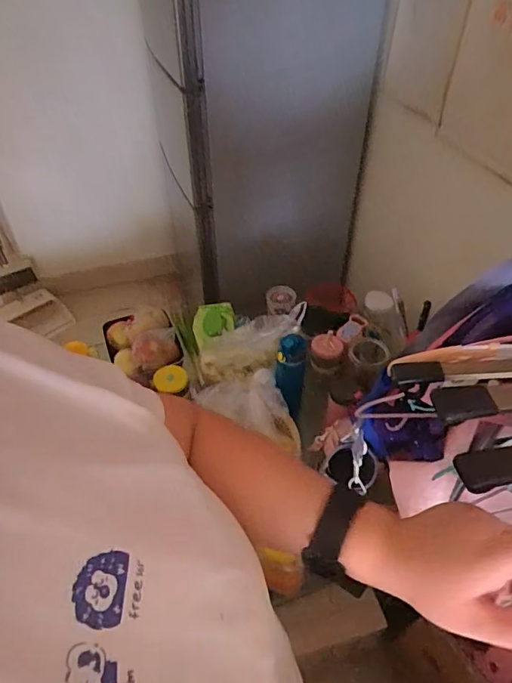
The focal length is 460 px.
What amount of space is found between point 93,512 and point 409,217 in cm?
149.1

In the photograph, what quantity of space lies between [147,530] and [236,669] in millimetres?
88

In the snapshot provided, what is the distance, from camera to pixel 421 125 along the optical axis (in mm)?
1293

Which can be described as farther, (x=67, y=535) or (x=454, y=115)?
(x=454, y=115)

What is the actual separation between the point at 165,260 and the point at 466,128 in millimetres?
1618

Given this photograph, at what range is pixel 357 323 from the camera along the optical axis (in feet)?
4.307

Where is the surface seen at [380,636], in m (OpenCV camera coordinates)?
(0.281, 0.663, 1.043)

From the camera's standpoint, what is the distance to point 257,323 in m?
1.132

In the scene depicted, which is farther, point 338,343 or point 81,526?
point 338,343

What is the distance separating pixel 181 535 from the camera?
267mm

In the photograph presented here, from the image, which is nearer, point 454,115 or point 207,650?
point 207,650

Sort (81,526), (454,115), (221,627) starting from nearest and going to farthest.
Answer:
(81,526), (221,627), (454,115)

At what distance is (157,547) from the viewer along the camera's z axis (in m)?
0.249

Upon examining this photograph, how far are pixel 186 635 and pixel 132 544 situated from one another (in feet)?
0.180

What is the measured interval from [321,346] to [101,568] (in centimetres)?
108.3

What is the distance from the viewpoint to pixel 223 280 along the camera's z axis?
2.326m

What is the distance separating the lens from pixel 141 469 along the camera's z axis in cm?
27.0

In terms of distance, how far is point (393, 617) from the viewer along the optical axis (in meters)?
1.026

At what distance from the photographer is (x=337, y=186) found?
67.85 inches

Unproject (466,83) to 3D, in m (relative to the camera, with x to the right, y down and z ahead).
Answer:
(0.488, -0.599, 1.076)

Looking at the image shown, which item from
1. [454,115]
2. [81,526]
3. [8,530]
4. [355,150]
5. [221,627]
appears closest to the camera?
[8,530]

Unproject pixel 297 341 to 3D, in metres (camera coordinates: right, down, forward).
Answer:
(0.097, -0.001, 1.090)

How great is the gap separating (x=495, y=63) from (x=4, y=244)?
1.799 meters
